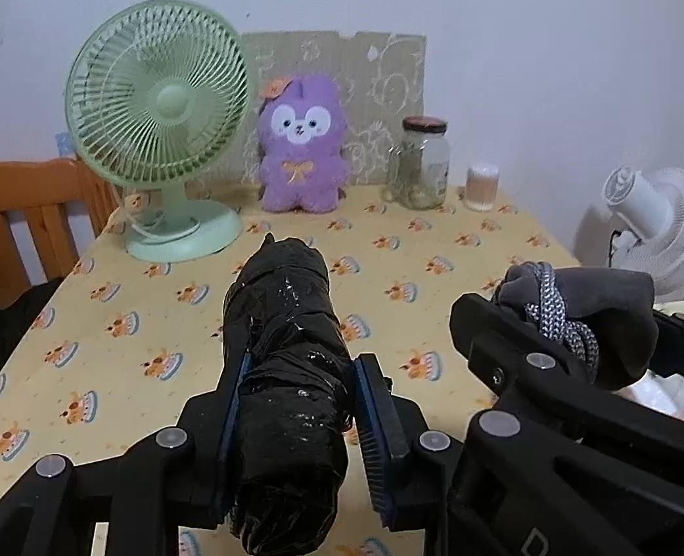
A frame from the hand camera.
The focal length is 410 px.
### Let me know how far beyond pixel <299, 305> pixel <209, 73> sits along the viewing direction. Use millimeters.
260

### Work out how far pixel <499, 186> is from the camera's viewpoint. Use millimeters.
769

### what is distance of pixel <524, 114> to the camera
Use millimeters.
695

### In this image, is pixel <542, 511> over 30 millimeters away from the camera? Yes or no?
Yes

### Estimate, in the real 3D scene, the distance from pixel <524, 114> to pixel <499, 186>. Use millimeters.
156

